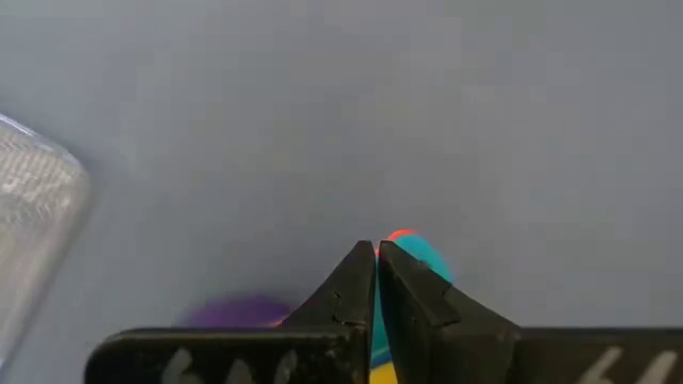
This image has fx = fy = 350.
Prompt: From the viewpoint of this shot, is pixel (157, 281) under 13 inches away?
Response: yes

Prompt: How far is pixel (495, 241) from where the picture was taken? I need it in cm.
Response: 15.6 centimetres

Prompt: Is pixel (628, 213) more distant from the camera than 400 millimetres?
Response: no

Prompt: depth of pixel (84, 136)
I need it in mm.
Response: 146 millimetres

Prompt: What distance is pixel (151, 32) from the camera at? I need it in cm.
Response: 14.1 centimetres

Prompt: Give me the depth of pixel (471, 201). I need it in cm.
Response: 15.3 centimetres

